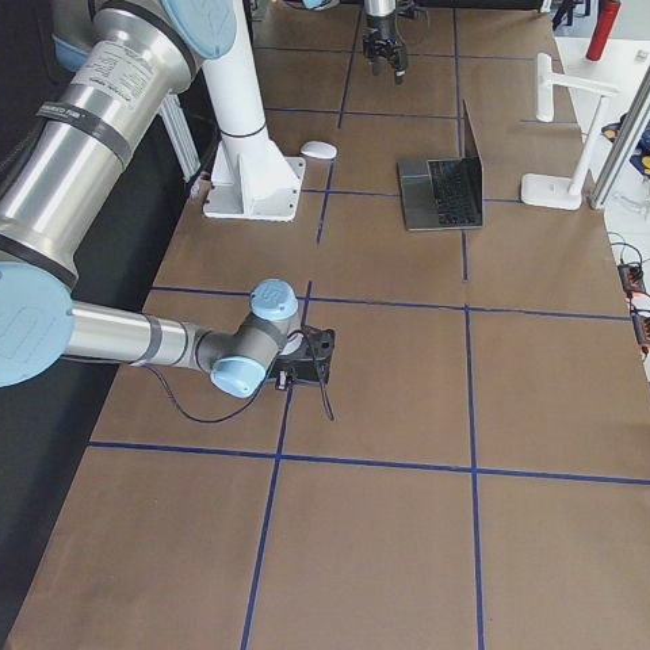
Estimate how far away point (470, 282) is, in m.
1.28
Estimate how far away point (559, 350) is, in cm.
116.8
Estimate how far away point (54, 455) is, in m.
1.10
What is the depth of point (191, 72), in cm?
59.6
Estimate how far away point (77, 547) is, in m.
0.93
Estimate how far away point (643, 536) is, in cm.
93.3
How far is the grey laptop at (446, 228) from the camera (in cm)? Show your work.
Edges: (409, 230), (482, 226)
Physical size ≈ 20.5 cm
Size in pixels = √((482 - 409)² + (230 - 226)²) = 73 px
Focal length ≈ 500 px
Distance = focal length × physical size / size in pixels = 500 × 20.5 / 73 = 140.4 cm
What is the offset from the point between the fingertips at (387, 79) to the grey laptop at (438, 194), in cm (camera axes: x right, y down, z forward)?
15.0, 29.1, 9.7
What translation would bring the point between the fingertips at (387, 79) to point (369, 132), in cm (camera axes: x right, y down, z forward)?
-5.4, 3.8, 28.7
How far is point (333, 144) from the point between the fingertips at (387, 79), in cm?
29.4
